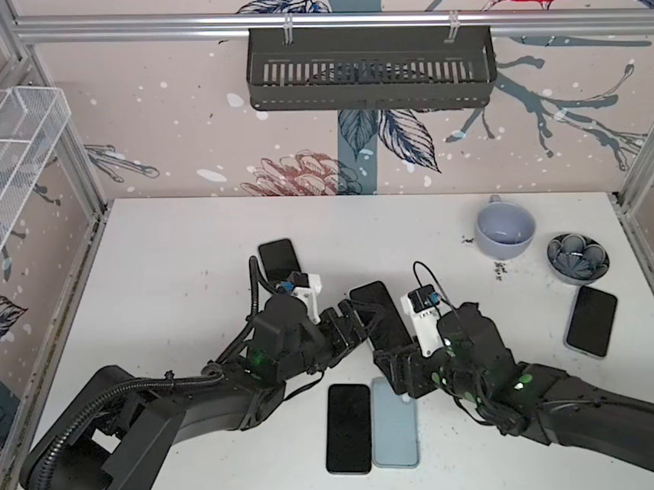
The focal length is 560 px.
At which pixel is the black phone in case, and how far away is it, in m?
(350, 435), 0.886 m
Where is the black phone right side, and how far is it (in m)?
(594, 310), 1.075 m
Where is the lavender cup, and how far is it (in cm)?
(504, 231), 115.3 cm
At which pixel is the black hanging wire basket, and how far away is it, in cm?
(310, 69), 110.4 cm
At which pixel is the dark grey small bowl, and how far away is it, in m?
(572, 257), 1.114 m
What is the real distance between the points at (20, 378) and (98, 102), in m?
0.541
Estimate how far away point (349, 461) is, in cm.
86.6
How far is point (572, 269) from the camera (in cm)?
110.7
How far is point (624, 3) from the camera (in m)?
0.964
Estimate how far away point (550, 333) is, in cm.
102.4
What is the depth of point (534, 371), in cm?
65.3
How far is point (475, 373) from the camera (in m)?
0.657
